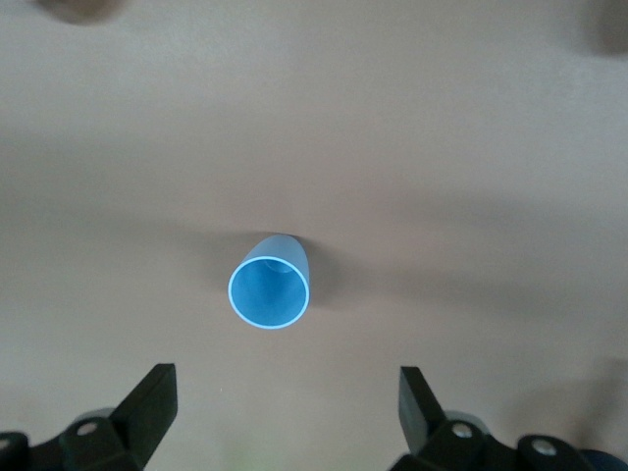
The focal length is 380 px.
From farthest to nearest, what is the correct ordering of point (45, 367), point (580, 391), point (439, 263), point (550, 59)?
1. point (45, 367)
2. point (580, 391)
3. point (439, 263)
4. point (550, 59)

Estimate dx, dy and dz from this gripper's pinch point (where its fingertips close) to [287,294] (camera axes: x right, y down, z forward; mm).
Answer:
(-23, 6, 266)

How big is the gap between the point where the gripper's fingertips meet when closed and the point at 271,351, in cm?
36.6

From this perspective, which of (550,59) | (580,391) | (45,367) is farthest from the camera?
(45,367)

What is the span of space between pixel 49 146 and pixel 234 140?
0.223 meters

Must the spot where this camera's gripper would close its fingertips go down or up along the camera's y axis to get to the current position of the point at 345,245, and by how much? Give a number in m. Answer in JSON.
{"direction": "up", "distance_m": 0.049}

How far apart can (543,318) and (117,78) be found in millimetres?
572

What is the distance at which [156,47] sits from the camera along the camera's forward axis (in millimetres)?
398

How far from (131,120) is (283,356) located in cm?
34.8

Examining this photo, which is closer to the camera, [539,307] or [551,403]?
[539,307]

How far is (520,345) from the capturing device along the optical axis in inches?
18.94

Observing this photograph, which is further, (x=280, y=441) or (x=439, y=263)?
(x=280, y=441)

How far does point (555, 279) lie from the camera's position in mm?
448

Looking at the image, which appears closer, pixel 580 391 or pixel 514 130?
pixel 514 130

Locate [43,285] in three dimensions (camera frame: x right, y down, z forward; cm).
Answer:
(-36.7, 6.5, 50.6)

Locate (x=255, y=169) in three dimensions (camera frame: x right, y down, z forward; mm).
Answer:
(-69, -77, 433)

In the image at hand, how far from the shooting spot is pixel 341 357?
0.508 meters

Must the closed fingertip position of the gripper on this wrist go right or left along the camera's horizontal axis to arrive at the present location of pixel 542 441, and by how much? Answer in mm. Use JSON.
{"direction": "right", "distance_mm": 69}

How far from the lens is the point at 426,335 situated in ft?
1.596

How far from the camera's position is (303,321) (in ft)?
1.620

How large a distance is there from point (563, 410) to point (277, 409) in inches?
15.49

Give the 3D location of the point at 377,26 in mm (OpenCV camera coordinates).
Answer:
(61, -210, 376)

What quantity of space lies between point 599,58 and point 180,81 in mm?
426

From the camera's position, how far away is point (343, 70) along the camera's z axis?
1.283 feet

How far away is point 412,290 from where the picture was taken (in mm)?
467

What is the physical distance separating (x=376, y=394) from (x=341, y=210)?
0.269 metres

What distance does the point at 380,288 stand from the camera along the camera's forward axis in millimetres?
470
